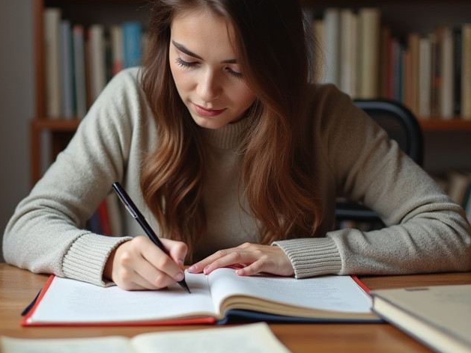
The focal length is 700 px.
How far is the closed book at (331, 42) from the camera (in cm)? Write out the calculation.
Edges: (331, 8), (329, 83)
True size ~ 23.7 cm
Size in the image = sqrt((331 - 329)**2 + (83 - 8)**2) = 75 px
Distance = focal length * true size / size in the image = 700 * 23.7 / 75 = 221.2 cm
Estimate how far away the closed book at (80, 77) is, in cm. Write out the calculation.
Edges: (77, 24), (81, 118)
True size ~ 29.9 cm
Size in the image = sqrt((81 - 77)**2 + (118 - 24)**2) = 94 px
Distance = focal length * true size / size in the image = 700 * 29.9 / 94 = 222.7 cm
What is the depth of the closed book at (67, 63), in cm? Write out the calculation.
Edges: (64, 19), (69, 118)
True size ~ 31.5 cm
Size in the image = sqrt((69 - 64)**2 + (118 - 19)**2) = 99 px
Distance = focal length * true size / size in the image = 700 * 31.5 / 99 = 222.7 cm
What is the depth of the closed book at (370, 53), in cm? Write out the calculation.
Edges: (369, 7), (369, 98)
True size ~ 29.0 cm
Size in the image = 98 - 7 = 91 px
Distance = focal length * true size / size in the image = 700 * 29.0 / 91 = 223.1 cm
